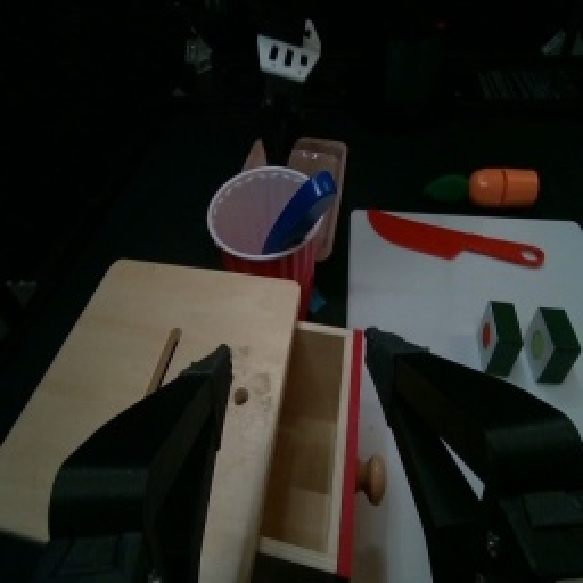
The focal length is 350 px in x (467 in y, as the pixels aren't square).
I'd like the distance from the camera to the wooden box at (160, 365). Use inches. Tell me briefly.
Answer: I'd say 8 inches.
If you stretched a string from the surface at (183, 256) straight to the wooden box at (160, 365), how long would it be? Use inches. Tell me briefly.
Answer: Roughly 8 inches in a straight line.
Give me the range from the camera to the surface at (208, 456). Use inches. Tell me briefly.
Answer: About 5 inches.
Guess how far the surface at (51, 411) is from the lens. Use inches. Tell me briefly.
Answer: It's 7 inches away.
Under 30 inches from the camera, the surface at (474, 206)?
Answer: yes
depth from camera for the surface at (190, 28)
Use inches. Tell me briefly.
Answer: 25 inches from the camera.
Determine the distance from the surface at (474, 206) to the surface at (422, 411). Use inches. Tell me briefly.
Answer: Approximately 14 inches.
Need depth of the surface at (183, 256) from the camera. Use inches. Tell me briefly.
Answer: The surface at (183, 256) sits about 15 inches away.
